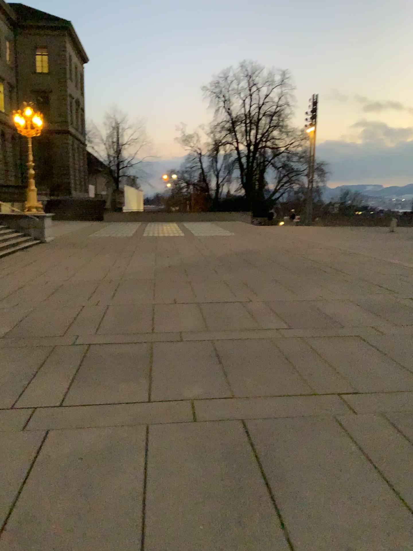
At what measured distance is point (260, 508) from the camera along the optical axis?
2545 millimetres

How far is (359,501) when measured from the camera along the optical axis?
2.61 metres

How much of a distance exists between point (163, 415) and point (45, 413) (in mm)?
958

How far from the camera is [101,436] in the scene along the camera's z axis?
3332 millimetres

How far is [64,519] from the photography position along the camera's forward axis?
96.8 inches

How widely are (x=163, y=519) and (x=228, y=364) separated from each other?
249 centimetres

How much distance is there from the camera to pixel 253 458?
3062 millimetres

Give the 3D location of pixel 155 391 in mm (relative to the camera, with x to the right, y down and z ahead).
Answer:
(-460, 1108, 4148)

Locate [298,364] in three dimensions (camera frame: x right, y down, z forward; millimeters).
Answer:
(985, 995, 4828)

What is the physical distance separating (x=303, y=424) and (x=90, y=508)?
1696 mm

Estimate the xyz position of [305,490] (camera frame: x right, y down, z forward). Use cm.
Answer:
(59, 131, 271)

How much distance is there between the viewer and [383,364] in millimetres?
4789

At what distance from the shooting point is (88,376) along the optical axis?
4.47m

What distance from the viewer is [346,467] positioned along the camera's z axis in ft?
9.68

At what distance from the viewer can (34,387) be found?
4.21 meters
